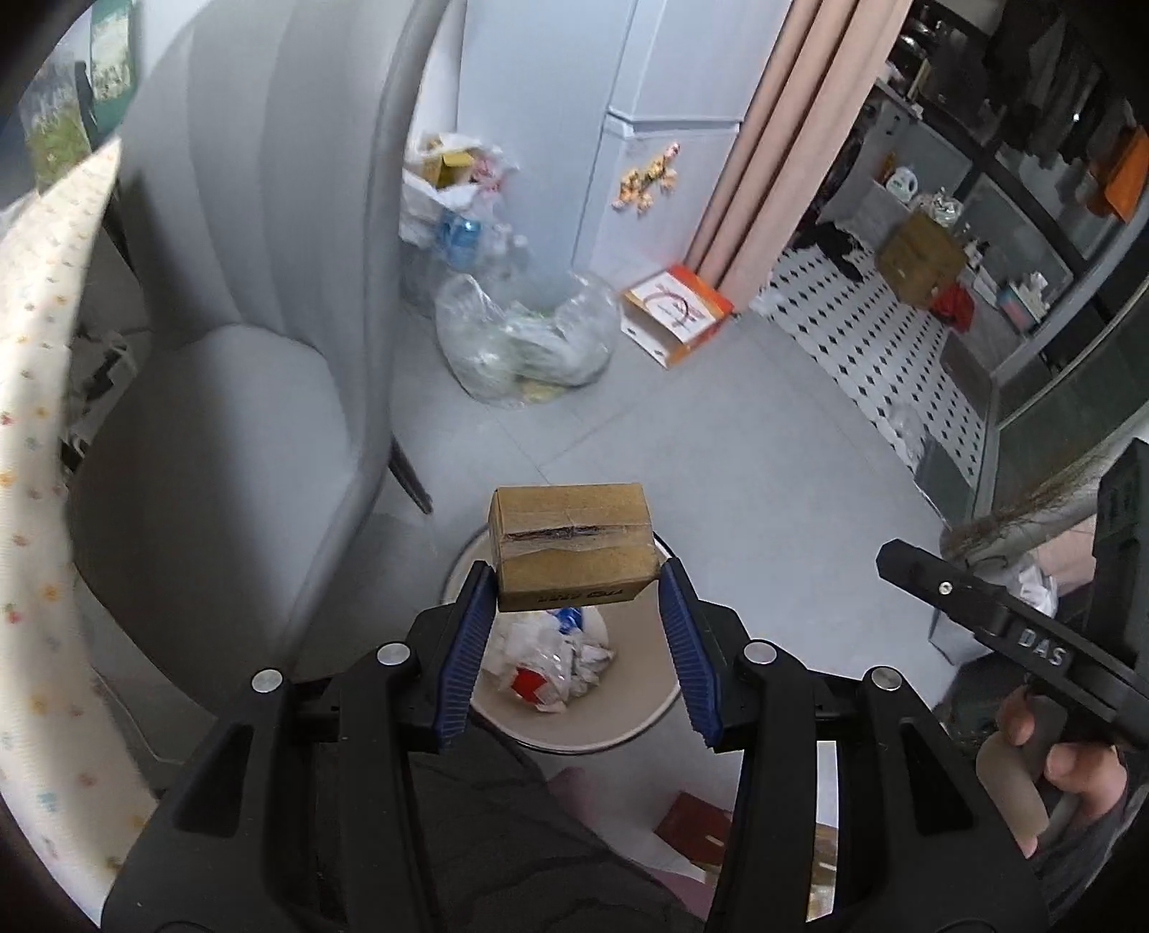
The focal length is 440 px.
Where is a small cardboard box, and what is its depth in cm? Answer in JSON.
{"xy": [568, 545], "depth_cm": 12.0}
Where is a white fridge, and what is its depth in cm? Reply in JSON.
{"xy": [584, 89], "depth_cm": 58.0}
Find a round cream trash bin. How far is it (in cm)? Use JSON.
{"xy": [632, 695], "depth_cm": 43.7}
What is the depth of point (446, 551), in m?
0.789
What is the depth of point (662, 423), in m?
1.013
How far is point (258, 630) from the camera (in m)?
0.295
